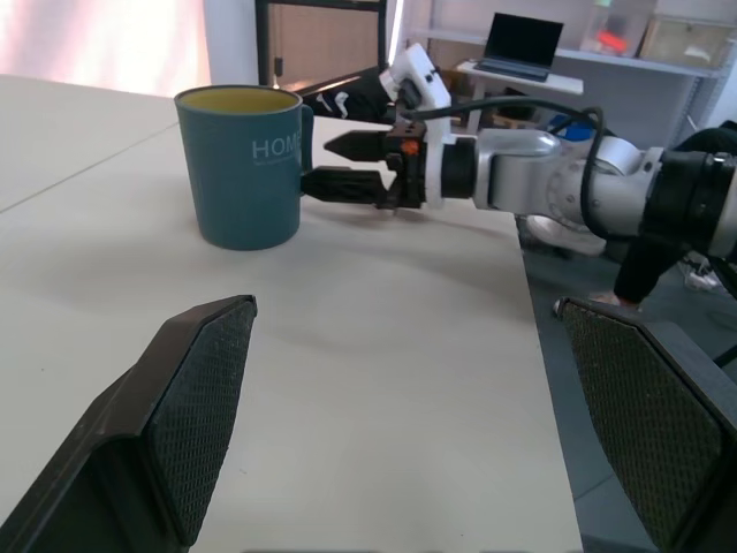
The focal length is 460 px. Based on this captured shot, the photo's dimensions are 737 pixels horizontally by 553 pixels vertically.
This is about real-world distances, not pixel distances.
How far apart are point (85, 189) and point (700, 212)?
1.571ft

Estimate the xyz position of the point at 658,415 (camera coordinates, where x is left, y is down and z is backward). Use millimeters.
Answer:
(-44, 21, -69)

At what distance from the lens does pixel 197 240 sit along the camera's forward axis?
0.347m

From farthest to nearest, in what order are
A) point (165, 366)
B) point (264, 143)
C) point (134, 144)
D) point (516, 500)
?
point (134, 144), point (264, 143), point (516, 500), point (165, 366)

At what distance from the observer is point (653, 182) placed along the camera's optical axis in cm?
29.3

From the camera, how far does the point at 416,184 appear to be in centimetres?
35.8

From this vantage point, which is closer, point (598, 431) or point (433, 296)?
point (598, 431)

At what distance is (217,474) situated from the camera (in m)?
0.078

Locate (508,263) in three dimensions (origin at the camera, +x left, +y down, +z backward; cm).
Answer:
(-11.2, -1.2, -36.5)

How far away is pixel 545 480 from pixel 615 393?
0.152m

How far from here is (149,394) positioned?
6.3cm

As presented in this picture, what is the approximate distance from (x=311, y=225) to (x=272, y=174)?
0.075 m

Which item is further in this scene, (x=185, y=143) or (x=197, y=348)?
(x=185, y=143)

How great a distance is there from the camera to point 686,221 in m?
0.287

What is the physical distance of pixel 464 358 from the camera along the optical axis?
26.7 cm

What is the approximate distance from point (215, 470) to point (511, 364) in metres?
0.221

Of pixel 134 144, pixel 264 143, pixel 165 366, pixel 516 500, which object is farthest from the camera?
pixel 134 144

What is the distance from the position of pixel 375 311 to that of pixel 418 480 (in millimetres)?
118

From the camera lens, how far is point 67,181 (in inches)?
16.29

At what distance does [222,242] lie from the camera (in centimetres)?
33.7

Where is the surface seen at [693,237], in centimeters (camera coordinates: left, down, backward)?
(-21.1, -2.6, -29.1)

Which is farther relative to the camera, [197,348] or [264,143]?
[264,143]
